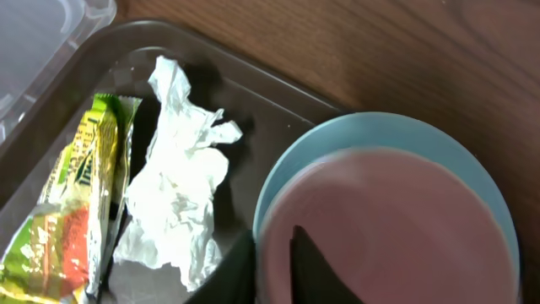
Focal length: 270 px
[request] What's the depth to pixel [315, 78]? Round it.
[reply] ~20 centimetres
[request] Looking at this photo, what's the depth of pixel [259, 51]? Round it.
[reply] ~20 centimetres
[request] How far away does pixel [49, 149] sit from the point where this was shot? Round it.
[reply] ~18 centimetres
